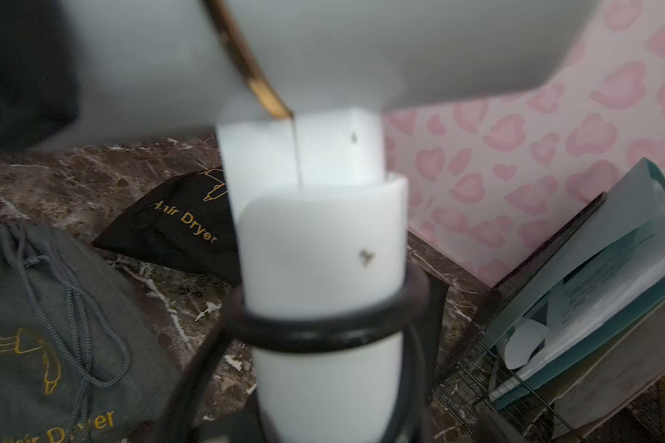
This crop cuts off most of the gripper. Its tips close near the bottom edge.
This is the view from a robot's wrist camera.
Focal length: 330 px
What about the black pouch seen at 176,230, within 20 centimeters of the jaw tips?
no
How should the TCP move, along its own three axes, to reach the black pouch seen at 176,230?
left by 18.1 centimeters; down by 7.3 centimeters; forward by 28.8 centimeters
